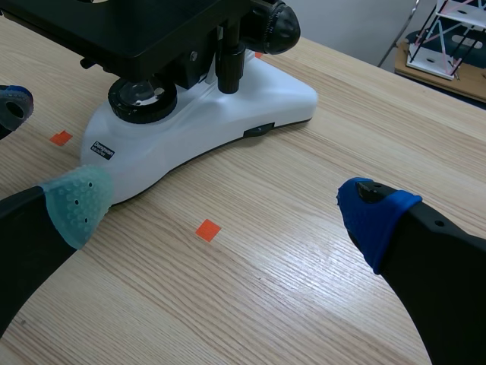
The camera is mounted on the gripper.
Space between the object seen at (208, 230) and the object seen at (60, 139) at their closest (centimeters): 20
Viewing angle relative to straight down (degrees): 33
